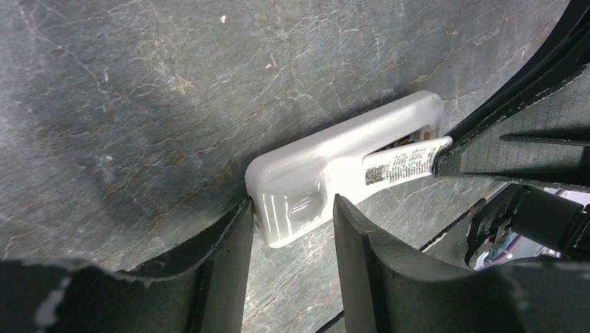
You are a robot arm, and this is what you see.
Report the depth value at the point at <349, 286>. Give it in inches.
It's 4.1 inches away.
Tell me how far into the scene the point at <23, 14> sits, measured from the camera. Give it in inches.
About 3.3 inches.
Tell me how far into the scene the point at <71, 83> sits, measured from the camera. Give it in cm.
Estimated at 9.5 centimeters.
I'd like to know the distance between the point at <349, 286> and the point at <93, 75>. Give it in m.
Close to 0.106 meters.
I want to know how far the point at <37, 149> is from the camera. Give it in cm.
9.6 centimeters from the camera.
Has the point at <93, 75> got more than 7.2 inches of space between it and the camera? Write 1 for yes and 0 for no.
0
